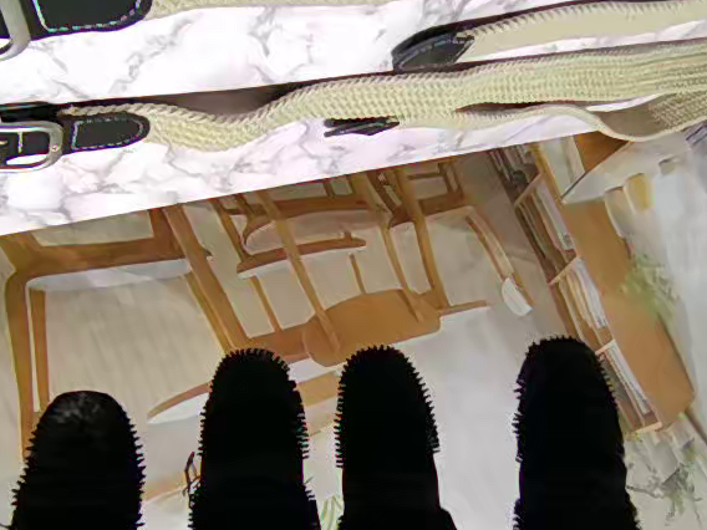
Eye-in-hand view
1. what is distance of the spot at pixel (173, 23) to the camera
24.8 cm.
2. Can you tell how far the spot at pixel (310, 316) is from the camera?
63.5 cm.
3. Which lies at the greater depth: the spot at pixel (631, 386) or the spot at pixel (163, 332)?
The spot at pixel (631, 386).
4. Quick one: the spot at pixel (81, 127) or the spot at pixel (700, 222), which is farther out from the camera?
The spot at pixel (700, 222).
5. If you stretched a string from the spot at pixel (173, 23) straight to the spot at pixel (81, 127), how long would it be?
6.9 cm.
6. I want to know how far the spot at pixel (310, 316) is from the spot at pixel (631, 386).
50.0 cm.
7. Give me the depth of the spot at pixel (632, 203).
108.3 cm.
